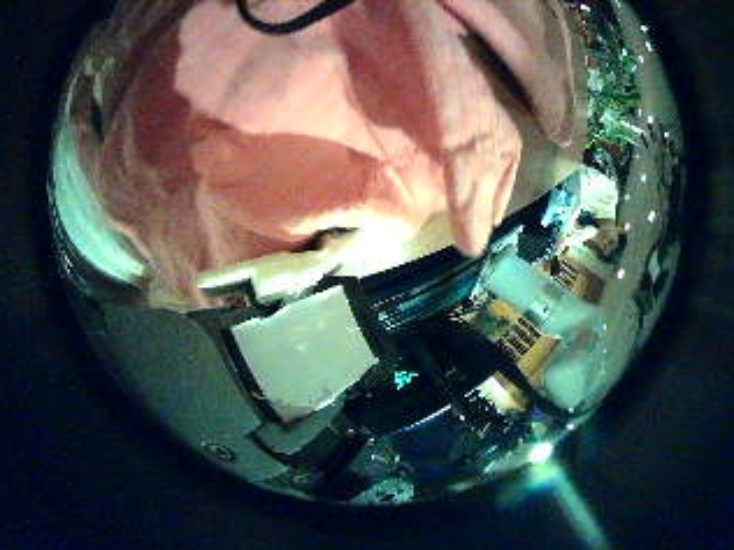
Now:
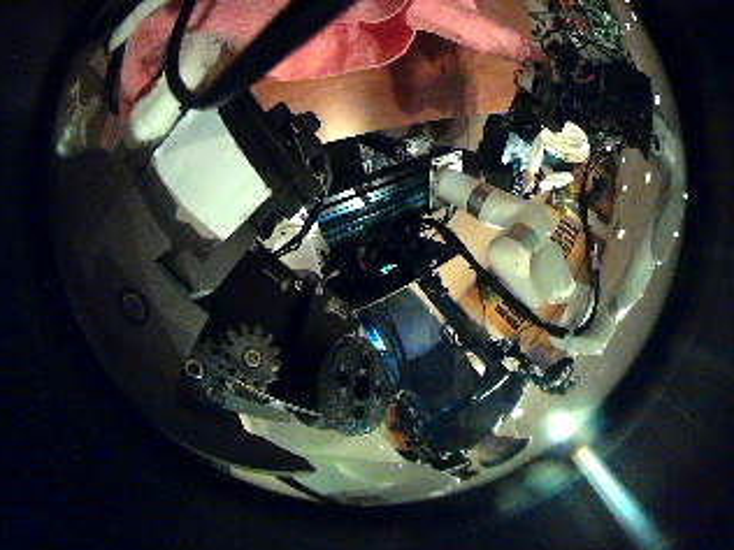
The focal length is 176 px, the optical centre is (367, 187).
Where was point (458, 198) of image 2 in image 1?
[514, 297]
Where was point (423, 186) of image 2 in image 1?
[472, 277]
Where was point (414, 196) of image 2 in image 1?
[457, 292]
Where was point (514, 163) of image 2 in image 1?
[554, 226]
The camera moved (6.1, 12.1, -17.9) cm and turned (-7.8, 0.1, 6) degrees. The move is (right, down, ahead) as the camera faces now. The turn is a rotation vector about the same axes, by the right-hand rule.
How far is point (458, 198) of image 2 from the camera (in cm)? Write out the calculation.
Match in image 1: (514, 297)
Lens distortion: too large to triangulate
Estimated depth ≈ 42.6 cm
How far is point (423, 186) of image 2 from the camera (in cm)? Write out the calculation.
Match in image 1: (472, 277)
Lens distortion: too large to triangulate
Estimated depth ≈ 49.2 cm
